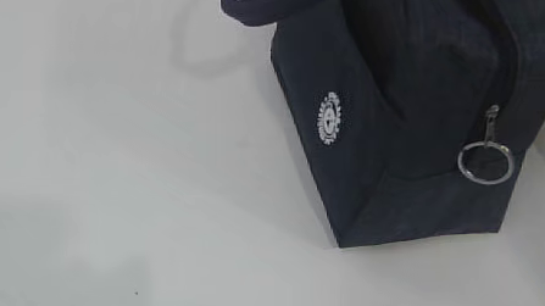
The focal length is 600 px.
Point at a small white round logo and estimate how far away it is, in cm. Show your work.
Location: (329, 116)
Edge pixels: (329, 93), (329, 144)
Size in pixels = 144 - 93 = 51 px
Physical size ≈ 3.3 cm
Depth = focal length · physical size / size in pixels = 600 · 3.3 / 51 = 38.8 cm
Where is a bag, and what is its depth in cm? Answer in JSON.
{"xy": [427, 50], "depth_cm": 28.5}
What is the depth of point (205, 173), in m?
0.430
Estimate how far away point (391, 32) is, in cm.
29.8
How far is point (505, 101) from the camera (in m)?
0.305
